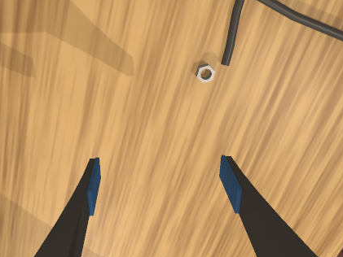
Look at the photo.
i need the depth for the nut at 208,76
0.240 meters.
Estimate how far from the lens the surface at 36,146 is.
0.257 meters.
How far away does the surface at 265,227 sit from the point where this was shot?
0.118 meters.
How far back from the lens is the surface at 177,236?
0.316 meters.
